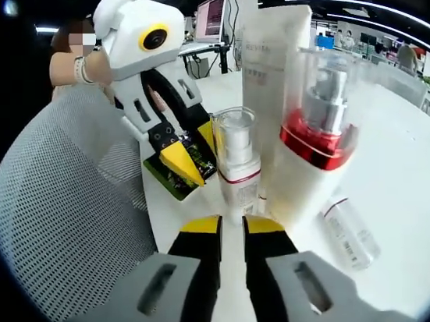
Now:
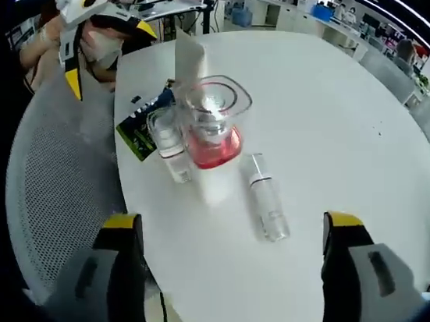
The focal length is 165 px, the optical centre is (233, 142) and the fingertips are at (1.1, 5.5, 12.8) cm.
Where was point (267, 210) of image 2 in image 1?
[355, 231]
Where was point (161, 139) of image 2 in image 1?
[234, 148]
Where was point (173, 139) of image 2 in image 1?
[247, 154]
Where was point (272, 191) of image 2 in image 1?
[354, 212]
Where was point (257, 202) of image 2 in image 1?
[340, 225]
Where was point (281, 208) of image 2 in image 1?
[367, 228]
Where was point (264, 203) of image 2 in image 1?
[348, 224]
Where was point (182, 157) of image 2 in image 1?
[255, 181]
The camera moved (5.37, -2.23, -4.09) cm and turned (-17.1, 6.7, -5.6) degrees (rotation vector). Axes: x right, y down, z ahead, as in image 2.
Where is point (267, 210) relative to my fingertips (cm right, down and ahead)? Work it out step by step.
Match in image 1: (355, 231)
Lens distortion: too large to triangulate
Depth ≈ 18.4 cm
Right of the camera ≈ 4.1 cm
Down from the camera ≈ 8.3 cm
Offset = (right, down, depth) - fingertips = (4.1, 8.3, 18.4) - (1.1, 5.5, 12.8) = (3.0, 2.8, 5.6) cm
If I closed now, would that point be between the fingertips? no
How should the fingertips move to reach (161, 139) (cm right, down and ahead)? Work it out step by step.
Match in image 1: (234, 148)
Lens distortion: too large to triangulate
Depth ≈ 13.3 cm
Right of the camera ≈ -6.3 cm
Down from the camera ≈ -0.3 cm
Offset = (right, down, depth) - fingertips = (-6.3, -0.3, 13.3) - (1.1, 5.5, 12.8) = (-7.4, -5.8, 0.5) cm
If I closed now, would that point be between the fingertips? no
